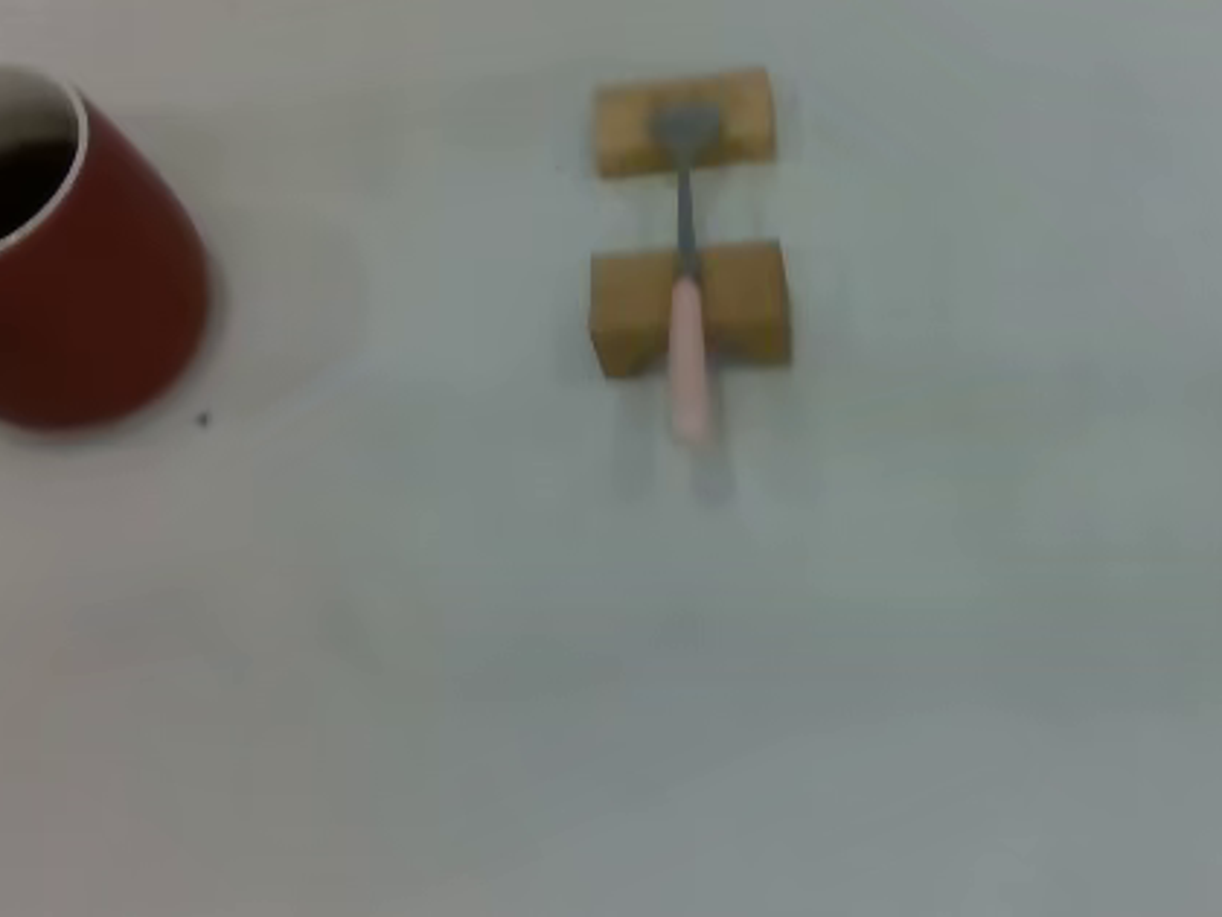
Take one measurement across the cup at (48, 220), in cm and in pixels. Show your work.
Real size ≈ 11.1 cm
Endpoints: (48, 77), (48, 429)
Apparent size = 429 - 77 = 352 px
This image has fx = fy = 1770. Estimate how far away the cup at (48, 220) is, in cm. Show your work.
Distance = focal length × real size / apparent size = 1770 × 11.1 / 352 = 55.8 cm
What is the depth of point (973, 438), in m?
0.562
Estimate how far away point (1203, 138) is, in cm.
61.5
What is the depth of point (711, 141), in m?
0.619
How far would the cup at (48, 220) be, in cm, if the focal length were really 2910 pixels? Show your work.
Distance = focal length × real size / apparent size = 2910 × 11.1 / 352 = 91.8 cm
